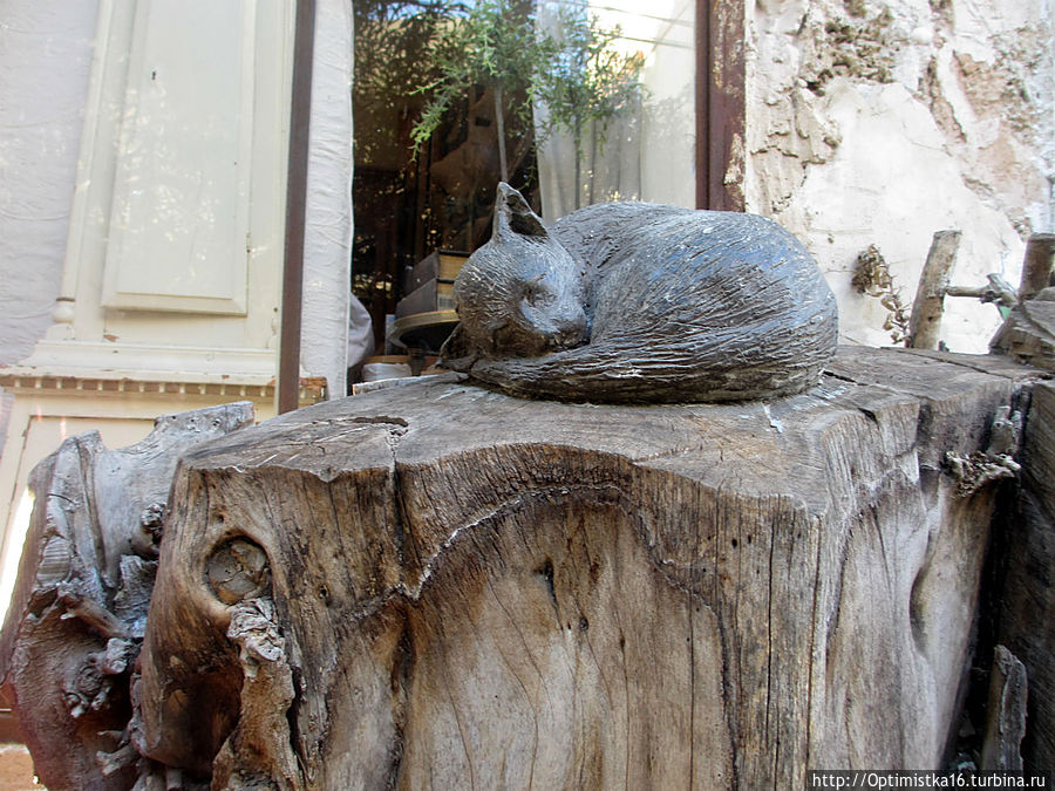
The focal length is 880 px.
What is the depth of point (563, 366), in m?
0.763
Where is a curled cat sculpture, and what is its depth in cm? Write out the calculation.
Location: (641, 307)
Edge pixels: (455, 300), (835, 311)
Size in the image = √((835 − 455)² + (311 − 300)²) = 380 px
True size ≈ 33.0 cm
Distance from the camera = focal length × true size ÷ size in the image = 880 × 33.0 ÷ 380 = 76.4 cm
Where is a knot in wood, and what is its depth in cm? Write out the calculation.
Location: (238, 571)
Edge pixels: (224, 602), (252, 541)
Size in the image = √((252 − 224)² + (602 − 541)²) = 67 px
True size ≈ 5.2 cm
Distance from the camera = focal length × true size ÷ size in the image = 880 × 5.2 ÷ 67 = 68.3 cm
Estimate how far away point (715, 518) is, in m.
0.599
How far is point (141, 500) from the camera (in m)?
0.860
